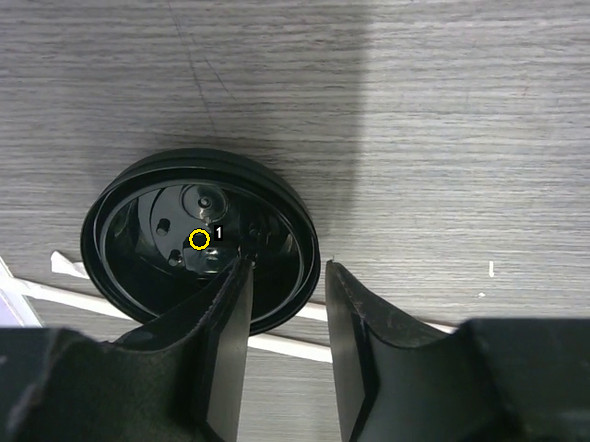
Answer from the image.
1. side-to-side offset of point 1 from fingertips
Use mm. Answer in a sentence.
The TCP must translate sideways to align with point 1, by 36 mm left.
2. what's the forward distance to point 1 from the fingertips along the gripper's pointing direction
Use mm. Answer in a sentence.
Along the gripper's pointing direction, point 1 lies ahead of the fingertips by 9 mm.
